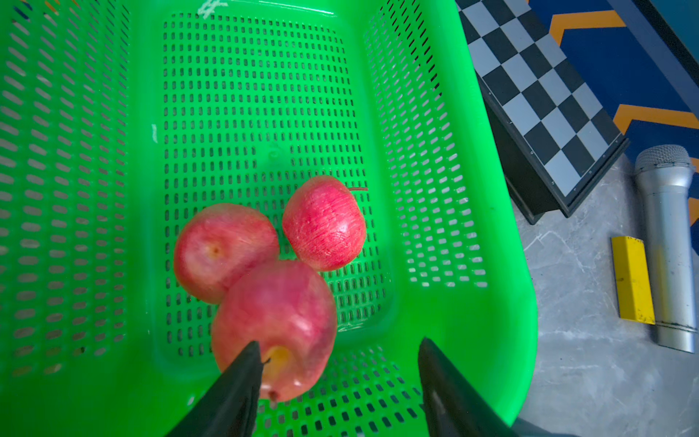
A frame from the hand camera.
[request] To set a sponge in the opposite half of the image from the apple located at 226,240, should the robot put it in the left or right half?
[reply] Right
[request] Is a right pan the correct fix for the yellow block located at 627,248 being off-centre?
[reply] Yes
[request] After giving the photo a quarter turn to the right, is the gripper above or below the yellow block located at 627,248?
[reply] Above
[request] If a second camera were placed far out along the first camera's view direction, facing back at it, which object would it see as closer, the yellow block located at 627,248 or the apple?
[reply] The yellow block
